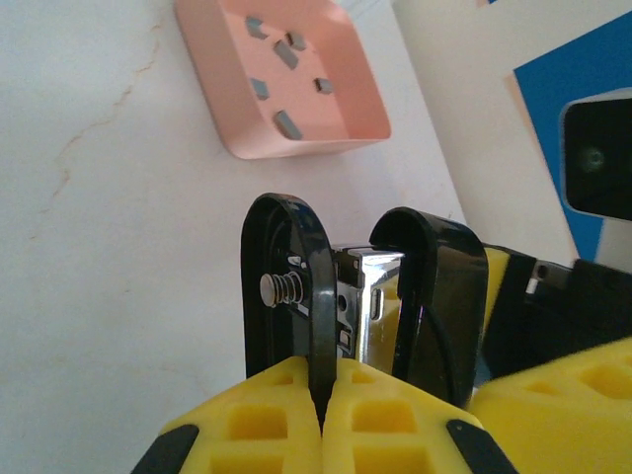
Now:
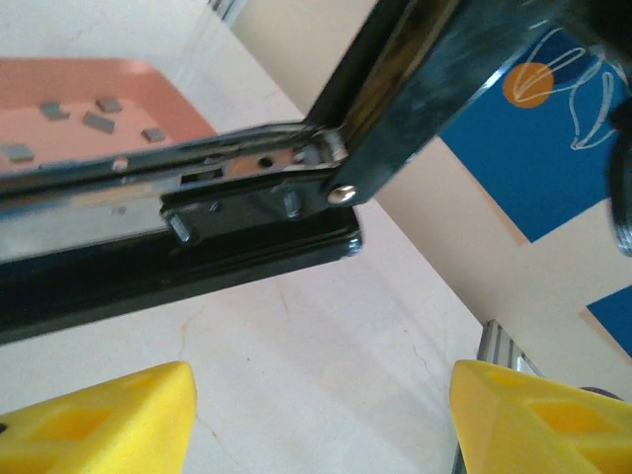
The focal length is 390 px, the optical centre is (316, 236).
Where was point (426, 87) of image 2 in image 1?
moved
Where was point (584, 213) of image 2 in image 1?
out of view
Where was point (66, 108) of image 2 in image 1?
[265, 29]
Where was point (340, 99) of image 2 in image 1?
moved
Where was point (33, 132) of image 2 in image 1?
[236, 41]
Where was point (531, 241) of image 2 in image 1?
hidden
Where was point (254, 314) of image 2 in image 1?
hidden
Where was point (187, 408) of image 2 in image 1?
moved
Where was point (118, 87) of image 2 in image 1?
[310, 26]
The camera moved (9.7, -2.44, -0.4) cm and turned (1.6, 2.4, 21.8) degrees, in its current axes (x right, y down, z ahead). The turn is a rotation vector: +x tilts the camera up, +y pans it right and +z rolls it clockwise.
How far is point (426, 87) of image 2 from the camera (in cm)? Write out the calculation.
In image 1: it moved, so can't triangulate
Estimated depth ≈ 7.1 cm
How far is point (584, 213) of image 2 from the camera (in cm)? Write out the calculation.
In image 1: out of view, so can't triangulate
Estimated depth ≈ 54.7 cm
